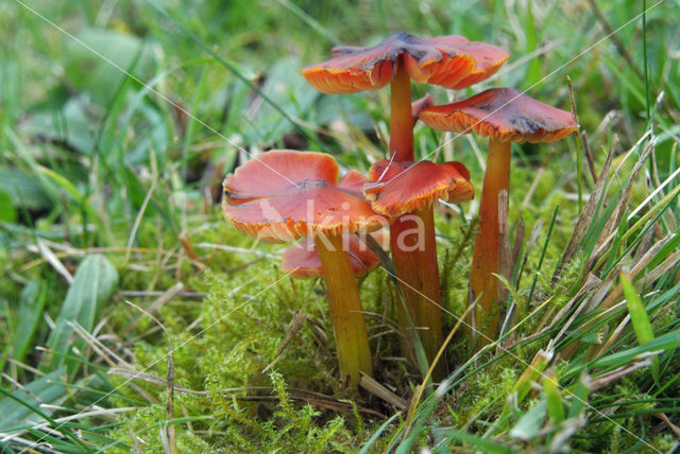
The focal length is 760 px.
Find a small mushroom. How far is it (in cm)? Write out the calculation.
Location: (400, 74)
Edge pixels: (402, 32), (406, 327)
Size in pixels = sqrt((406 - 402)^2 + (327 - 32)^2) = 295 px
Physical size ≈ 6.4 cm
Distance from the camera = focal length * physical size / size in pixels = 760 * 6.4 / 295 = 16.5 cm
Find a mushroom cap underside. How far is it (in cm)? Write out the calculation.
Location: (502, 118)
Edge pixels: (421, 111), (576, 124)
Size in pixels = sqrt((576 - 421)^2 + (124 - 111)^2) = 156 px
Physical size ≈ 3.3 cm
Distance from the camera = focal length * physical size / size in pixels = 760 * 3.3 / 156 = 16.1 cm
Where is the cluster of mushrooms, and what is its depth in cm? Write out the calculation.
Location: (394, 189)
Edge pixels: (340, 373), (493, 46)
Size in pixels = sqrt((493 - 340)^2 + (373 - 46)^2) = 361 px
Physical size ≈ 7.9 cm
Distance from the camera = focal length * physical size / size in pixels = 760 * 7.9 / 361 = 16.6 cm
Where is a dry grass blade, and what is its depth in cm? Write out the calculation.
Location: (298, 393)
Edge pixels: (108, 371), (385, 416)
Size in pixels = sqrt((385 - 108)^2 + (416 - 371)^2) = 281 px
Physical size ≈ 6.4 cm
Distance from the camera = focal length * physical size / size in pixels = 760 * 6.4 / 281 = 17.3 cm
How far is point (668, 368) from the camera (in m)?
0.149
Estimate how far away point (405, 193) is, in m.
0.152
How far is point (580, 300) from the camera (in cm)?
15.5
